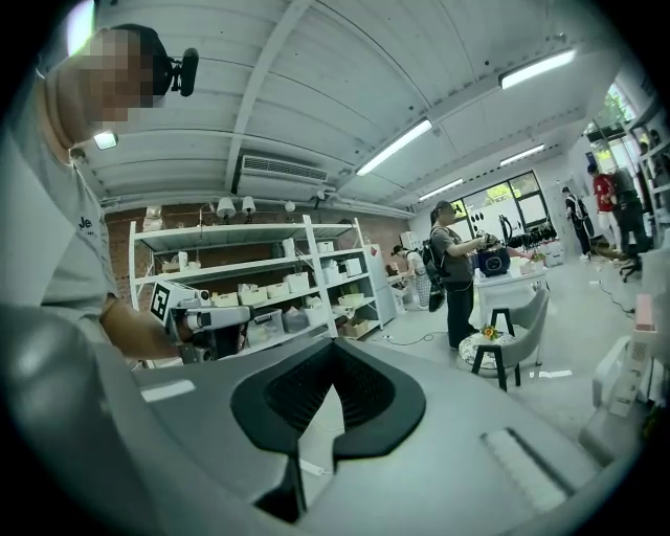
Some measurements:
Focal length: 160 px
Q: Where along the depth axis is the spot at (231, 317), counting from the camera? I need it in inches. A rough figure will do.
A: 8 inches.
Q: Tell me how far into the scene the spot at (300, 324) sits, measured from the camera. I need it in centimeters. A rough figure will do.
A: 170 centimeters.
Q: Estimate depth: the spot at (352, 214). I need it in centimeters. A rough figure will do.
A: 371 centimeters.
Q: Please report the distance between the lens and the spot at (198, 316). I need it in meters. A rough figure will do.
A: 0.19 meters.
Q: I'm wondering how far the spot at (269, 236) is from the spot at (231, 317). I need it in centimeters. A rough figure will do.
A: 207 centimeters.
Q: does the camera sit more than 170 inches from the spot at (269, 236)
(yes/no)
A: No.
